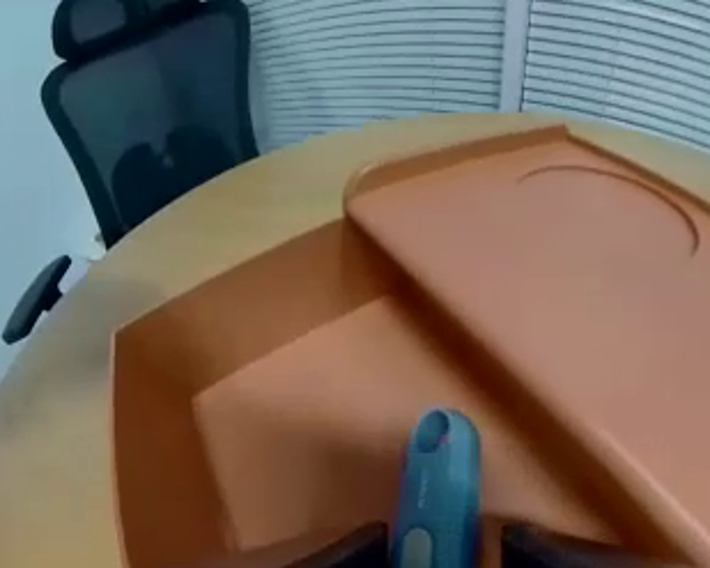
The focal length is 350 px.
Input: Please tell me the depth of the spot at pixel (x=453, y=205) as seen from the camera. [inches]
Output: 5.5
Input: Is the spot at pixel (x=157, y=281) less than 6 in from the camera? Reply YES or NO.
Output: NO
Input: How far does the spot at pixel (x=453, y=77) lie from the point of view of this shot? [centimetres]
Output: 66.5
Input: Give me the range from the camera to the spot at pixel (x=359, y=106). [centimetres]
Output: 84.2
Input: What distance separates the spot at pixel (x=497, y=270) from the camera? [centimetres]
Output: 10.7
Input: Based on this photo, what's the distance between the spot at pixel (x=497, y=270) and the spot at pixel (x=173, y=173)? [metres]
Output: 0.926
